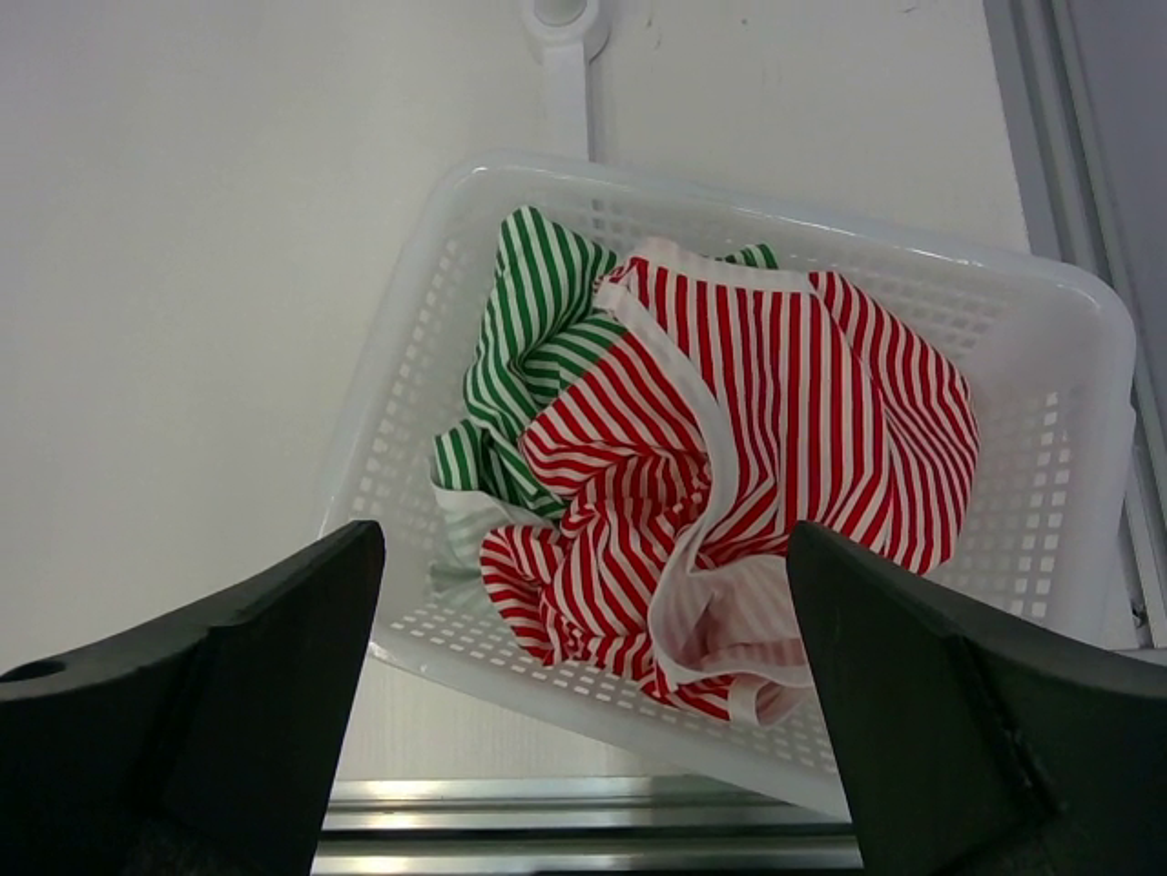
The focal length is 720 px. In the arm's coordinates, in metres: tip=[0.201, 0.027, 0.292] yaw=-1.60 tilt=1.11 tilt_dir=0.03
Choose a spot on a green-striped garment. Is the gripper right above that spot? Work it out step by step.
Green-striped garment: at (544, 333)
Going straight down, the gripper lands at: (633, 580)
Offset right in the picture ≈ -0.046 m
Offset up in the picture ≈ 0.130 m
Picture right, in the arm's axes = (cos(yaw), sin(yaw)) = (cos(-1.60), sin(-1.60)) = (-0.029, -1.000)
Picture up, in the arm's axes = (-sin(yaw), cos(yaw)) = (1.000, -0.029)
Move = offset right × picture right + offset up × picture up = -0.046 × (-0.029, -1.000) + 0.130 × (1.000, -0.029) = (0.131, 0.042) m
New position = tip + move = (0.201, 0.027) + (0.131, 0.042) = (0.332, 0.069) m
Length of the move = √(0.131² + 0.042²) = 0.138 m
Lined up (within 0.02 m)? 0.138 ≥ 0.02, so no
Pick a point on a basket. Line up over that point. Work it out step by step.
Basket: at (1040, 336)
Going straight down, the gripper lands at: (633, 580)
Offset right in the picture ≈ 0.209 m
Offset up in the picture ≈ 0.121 m
Picture right, in the arm's axes = (cos(yaw), sin(yaw)) = (cos(-1.60), sin(-1.60)) = (-0.029, -1.000)
Picture up, in the arm's axes = (-sin(yaw), cos(yaw)) = (1.000, -0.029)
Move = offset right × picture right + offset up × picture up = 0.209 × (-0.029, -1.000) + 0.121 × (1.000, -0.029) = (0.115, -0.213) m
New position = tip + move = (0.201, 0.027) + (0.115, -0.213) = (0.316, -0.186) m
Length of the move = √(0.115² + (-0.213)²) = 0.242 m
Lined up to begin with (within 0.02 m)? 0.242 ≥ 0.02, so no
